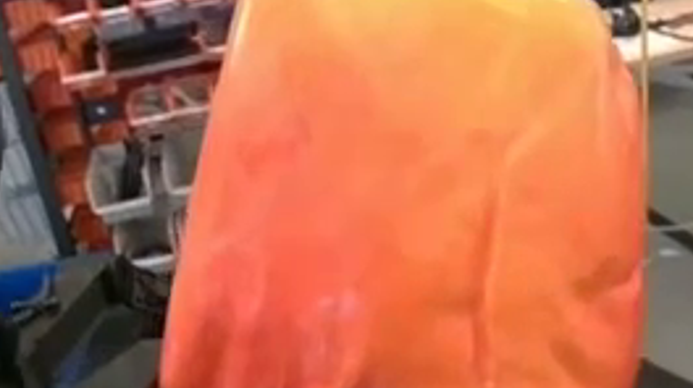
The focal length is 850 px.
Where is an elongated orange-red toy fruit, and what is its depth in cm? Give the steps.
Position in the image: (400, 331)
Opposite edges: (178, 283), (639, 301)
Span in pixels = sqrt((639 - 178)^2 + (301 - 283)^2) = 461 px
Real span ≈ 4.8 cm
Distance from the camera = focal length * real span / span in pixels = 850 * 4.8 / 461 = 8.9 cm
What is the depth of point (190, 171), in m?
2.224
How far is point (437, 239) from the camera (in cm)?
8.2
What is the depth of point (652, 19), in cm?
233.2
